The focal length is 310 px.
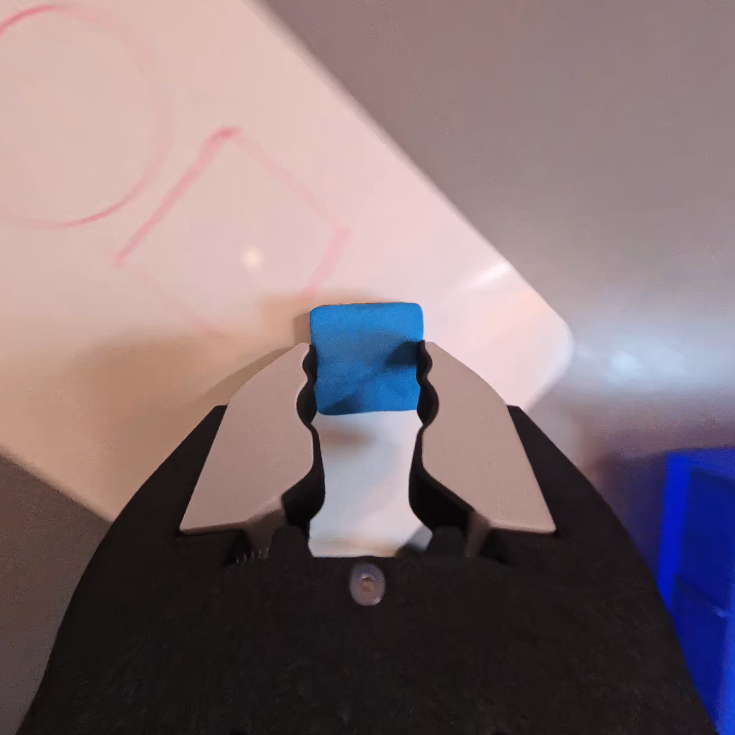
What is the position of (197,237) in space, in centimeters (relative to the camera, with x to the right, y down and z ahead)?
(-8.0, -6.1, 14.4)

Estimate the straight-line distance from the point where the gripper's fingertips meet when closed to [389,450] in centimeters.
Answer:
6.0

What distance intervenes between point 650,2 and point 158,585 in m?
0.28

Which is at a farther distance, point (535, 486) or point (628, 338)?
point (628, 338)

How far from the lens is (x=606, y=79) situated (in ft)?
0.49

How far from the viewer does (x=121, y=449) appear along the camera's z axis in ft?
0.51

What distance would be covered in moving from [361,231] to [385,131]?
46 mm

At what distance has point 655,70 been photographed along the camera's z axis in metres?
0.15

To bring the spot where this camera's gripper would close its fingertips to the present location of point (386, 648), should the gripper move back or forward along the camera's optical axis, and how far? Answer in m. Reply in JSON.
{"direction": "back", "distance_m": 0.101}

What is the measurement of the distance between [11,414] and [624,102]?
33.5cm

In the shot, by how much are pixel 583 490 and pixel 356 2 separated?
206mm

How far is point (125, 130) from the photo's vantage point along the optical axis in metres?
0.14

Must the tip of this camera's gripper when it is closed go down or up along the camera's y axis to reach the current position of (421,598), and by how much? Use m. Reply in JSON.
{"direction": "down", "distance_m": 0.044}

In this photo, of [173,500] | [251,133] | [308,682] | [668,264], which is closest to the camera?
[308,682]

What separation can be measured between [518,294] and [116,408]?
0.21 m

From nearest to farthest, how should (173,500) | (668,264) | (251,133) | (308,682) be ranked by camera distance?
(308,682) < (173,500) < (251,133) < (668,264)

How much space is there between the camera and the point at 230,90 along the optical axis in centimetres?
13.6

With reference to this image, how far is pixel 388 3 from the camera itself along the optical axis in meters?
0.14

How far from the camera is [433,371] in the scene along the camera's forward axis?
4.27 inches

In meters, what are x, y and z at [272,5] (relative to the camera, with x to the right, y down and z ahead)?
(-0.041, -0.156, 0.133)

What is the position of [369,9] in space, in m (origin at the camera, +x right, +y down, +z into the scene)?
(0.001, -0.158, 0.136)

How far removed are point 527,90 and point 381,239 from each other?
0.10m

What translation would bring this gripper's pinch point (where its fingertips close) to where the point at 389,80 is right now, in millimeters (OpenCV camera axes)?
(10, -123, -3)

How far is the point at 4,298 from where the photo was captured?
0.14 metres

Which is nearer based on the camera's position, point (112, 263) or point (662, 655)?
point (662, 655)

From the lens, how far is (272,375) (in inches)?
4.15

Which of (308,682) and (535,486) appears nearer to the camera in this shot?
(308,682)
